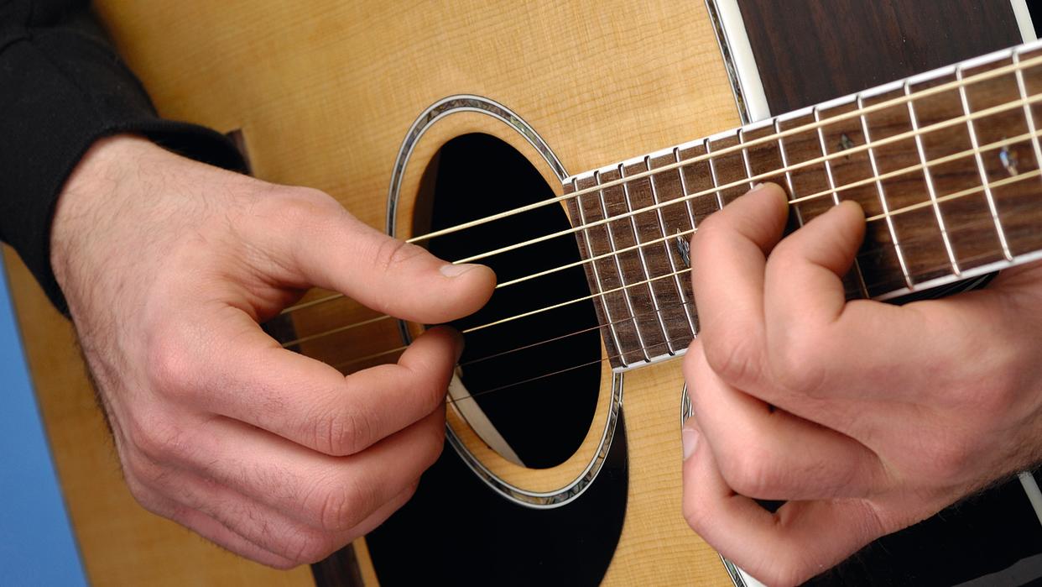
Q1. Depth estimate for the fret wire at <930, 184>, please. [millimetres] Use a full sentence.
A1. Measured from the camera, the fret wire at <930, 184> is 254mm away.

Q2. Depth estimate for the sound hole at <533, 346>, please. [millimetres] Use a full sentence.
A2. Measured from the camera, the sound hole at <533, 346> is 349mm away.

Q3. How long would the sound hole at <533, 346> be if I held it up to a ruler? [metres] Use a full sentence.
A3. Physically, the sound hole at <533, 346> is about 0.112m in length.

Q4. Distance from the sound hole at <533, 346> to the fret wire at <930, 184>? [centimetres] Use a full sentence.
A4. Measured in 3D, the distance from the fret wire at <930, 184> to the sound hole at <533, 346> is 13.8cm.

